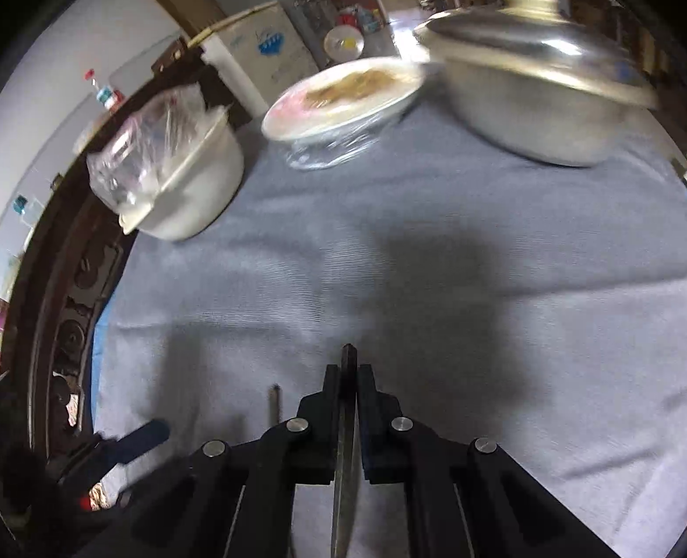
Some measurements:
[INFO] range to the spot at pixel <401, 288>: 17 centimeters
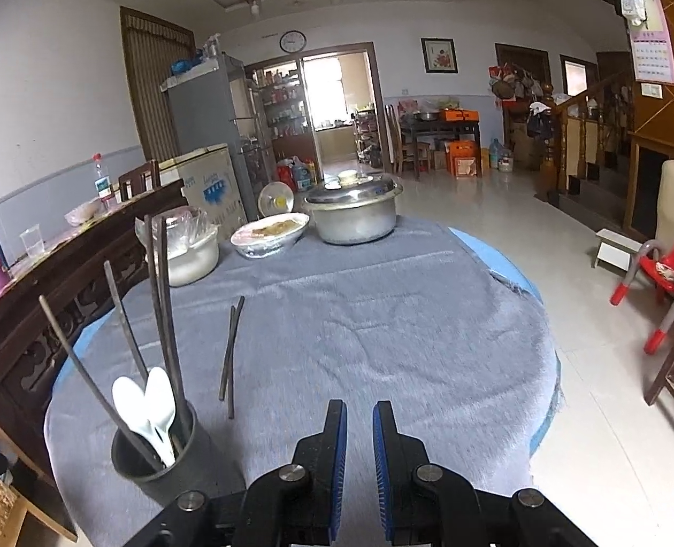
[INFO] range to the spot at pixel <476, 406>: 28 centimeters
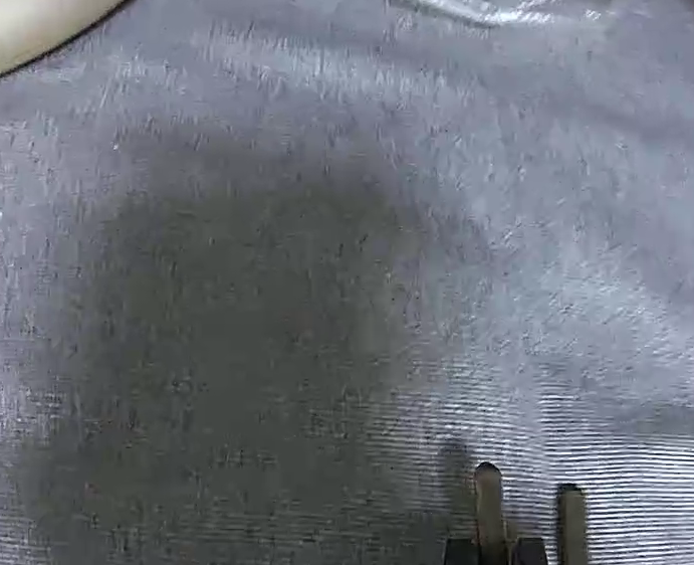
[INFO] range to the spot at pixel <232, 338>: 15 centimeters
